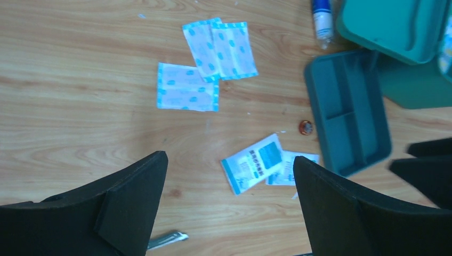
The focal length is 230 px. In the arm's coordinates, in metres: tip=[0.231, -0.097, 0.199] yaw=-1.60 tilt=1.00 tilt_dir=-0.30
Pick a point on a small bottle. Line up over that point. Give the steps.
Small bottle: pixel (322, 14)
Spot straight below the gripper: (179, 151)
Offset right in the picture ≈ 0.233 m
Offset up in the picture ≈ 0.239 m
Picture right, in the arm's axes = (cos(yaw), sin(yaw)) = (cos(-1.60), sin(-1.60)) = (-0.029, -1.000)
Picture up, in the arm's axes = (-sin(yaw), cos(yaw)) = (1.000, -0.029)
Move = offset right * picture right + offset up * picture up = 0.233 * (-0.029, -1.000) + 0.239 * (1.000, -0.029) = (0.232, -0.240) m
New position = tip + move = (0.231, -0.097) + (0.232, -0.240) = (0.463, -0.337) m
Length of the move = sqrt(0.232^2 + (-0.240)^2) = 0.334 m
Lined up before moving (within 0.02 m)? 0.334 >= 0.02, so no
